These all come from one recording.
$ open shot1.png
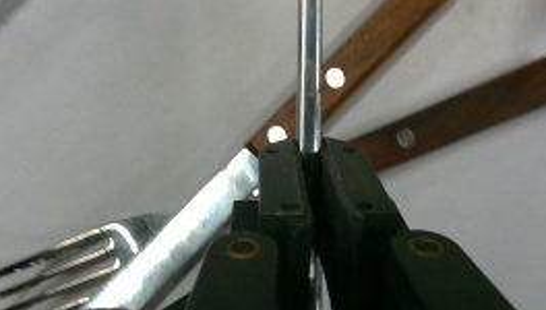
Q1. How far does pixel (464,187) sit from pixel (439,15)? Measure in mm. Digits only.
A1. 63

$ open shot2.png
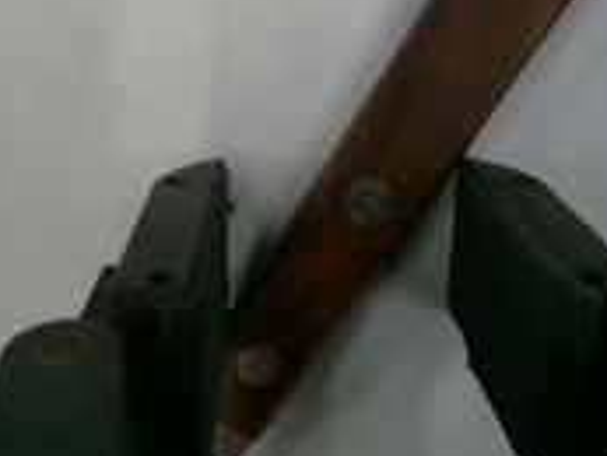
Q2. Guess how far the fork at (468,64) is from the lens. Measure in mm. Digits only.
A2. 97

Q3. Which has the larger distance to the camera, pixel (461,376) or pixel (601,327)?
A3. pixel (461,376)

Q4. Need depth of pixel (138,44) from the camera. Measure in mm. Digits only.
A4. 106

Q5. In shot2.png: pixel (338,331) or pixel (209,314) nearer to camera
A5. pixel (209,314)

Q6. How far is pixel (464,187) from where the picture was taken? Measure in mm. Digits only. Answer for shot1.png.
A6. 155

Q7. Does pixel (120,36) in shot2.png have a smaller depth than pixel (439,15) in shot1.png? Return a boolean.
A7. true

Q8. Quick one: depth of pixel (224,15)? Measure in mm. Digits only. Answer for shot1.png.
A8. 163

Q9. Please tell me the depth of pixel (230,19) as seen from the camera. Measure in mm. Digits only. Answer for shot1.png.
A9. 163

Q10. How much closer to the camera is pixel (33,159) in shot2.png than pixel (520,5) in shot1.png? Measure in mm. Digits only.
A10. 56

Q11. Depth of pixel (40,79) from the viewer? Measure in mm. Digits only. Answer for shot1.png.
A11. 157

